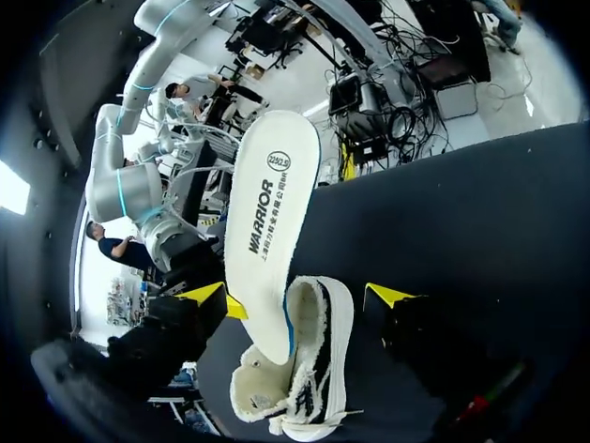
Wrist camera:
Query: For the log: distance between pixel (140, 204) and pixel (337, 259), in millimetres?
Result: 340 mm
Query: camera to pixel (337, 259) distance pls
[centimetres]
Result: 25.2 cm
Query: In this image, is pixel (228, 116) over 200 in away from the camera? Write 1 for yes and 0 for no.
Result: 0
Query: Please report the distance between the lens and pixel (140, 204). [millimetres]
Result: 273 mm
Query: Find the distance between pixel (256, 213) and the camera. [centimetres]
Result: 12.4 cm
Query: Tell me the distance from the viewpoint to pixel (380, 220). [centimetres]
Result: 22.2 cm
